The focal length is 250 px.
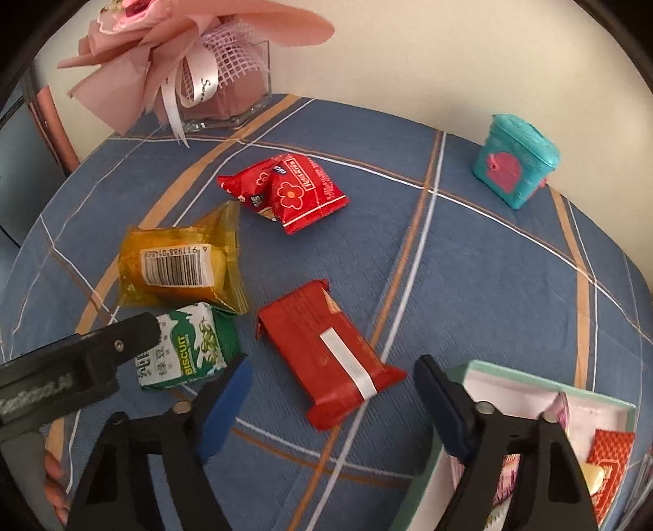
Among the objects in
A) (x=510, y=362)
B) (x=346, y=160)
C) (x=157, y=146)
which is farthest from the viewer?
(x=157, y=146)

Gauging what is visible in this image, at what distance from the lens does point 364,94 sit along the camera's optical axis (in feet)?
0.916

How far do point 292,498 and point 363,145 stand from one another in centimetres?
31.2

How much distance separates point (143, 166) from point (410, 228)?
330 mm

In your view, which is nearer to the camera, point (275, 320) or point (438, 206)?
point (275, 320)

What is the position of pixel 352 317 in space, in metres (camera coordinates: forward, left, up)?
(0.156, -0.013, -0.019)

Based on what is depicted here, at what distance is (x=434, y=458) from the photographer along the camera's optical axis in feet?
0.320

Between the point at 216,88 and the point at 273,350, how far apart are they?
23.9 cm

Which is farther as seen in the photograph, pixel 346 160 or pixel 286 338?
pixel 346 160

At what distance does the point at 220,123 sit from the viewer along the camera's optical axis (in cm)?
26.0

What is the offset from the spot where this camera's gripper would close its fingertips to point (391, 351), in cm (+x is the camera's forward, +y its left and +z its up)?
(1.8, -3.6, -0.3)

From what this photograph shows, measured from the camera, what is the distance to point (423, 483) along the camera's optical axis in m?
0.093

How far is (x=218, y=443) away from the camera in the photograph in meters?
0.066

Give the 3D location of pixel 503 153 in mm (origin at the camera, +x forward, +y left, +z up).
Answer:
(184, -177, 137)

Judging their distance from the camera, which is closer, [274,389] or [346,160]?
[274,389]

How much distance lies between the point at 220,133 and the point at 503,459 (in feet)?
1.218

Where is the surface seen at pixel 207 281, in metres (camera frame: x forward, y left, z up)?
(0.131, 0.070, 0.004)

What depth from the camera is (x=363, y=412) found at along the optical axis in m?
0.132

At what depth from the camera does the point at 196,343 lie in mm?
121

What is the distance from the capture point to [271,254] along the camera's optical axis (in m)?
0.175

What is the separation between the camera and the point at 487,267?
175mm

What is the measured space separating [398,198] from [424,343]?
12.3 centimetres

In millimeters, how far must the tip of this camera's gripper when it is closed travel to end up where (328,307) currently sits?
27

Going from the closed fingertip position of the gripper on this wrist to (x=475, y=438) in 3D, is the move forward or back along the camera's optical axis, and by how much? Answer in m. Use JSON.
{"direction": "back", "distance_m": 0.071}

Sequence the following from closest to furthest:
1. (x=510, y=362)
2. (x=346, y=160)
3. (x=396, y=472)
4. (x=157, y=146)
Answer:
(x=396, y=472) < (x=510, y=362) < (x=346, y=160) < (x=157, y=146)

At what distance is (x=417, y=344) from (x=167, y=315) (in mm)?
155

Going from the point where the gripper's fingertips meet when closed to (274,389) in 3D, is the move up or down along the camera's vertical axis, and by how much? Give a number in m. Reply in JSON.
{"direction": "down", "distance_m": 0.023}
